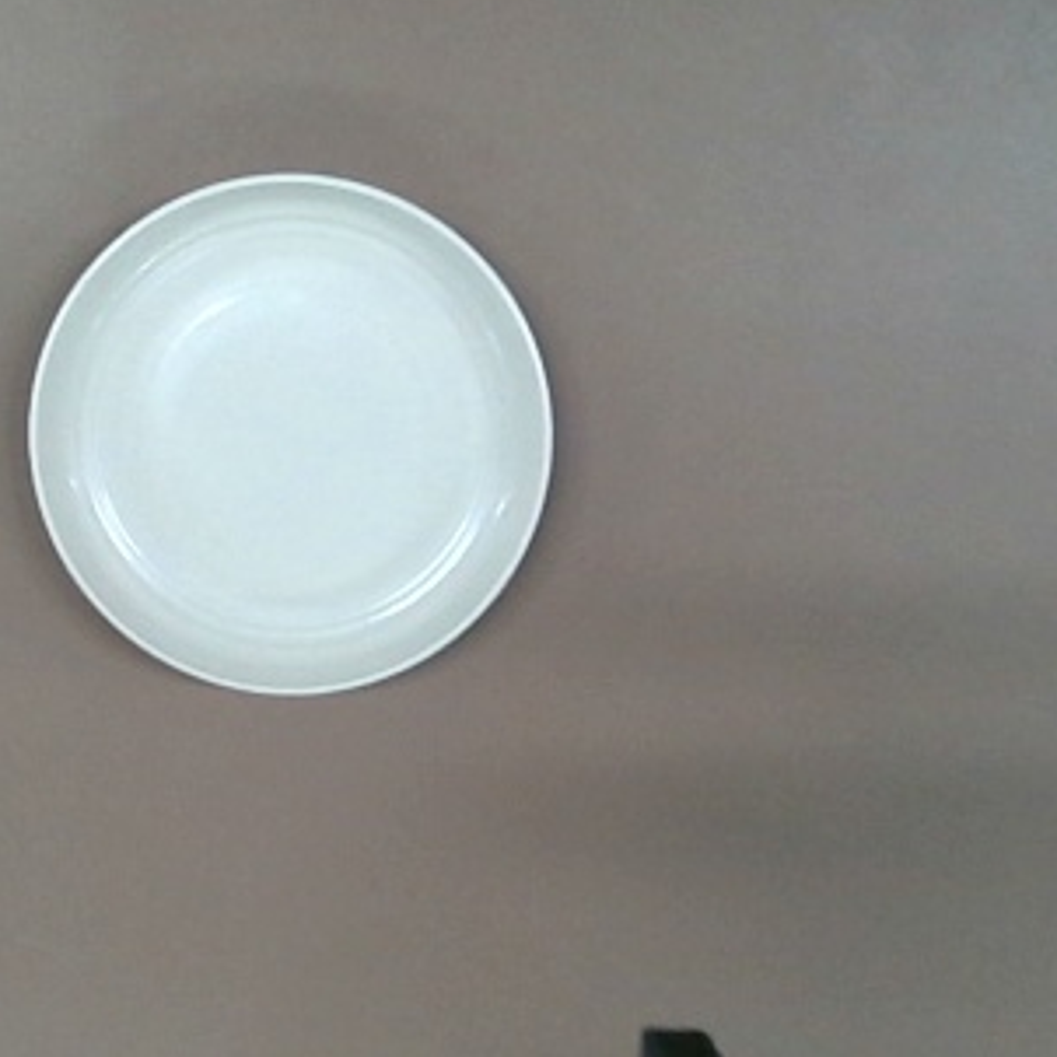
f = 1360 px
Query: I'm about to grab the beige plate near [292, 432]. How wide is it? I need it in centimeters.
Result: about 19.9 cm
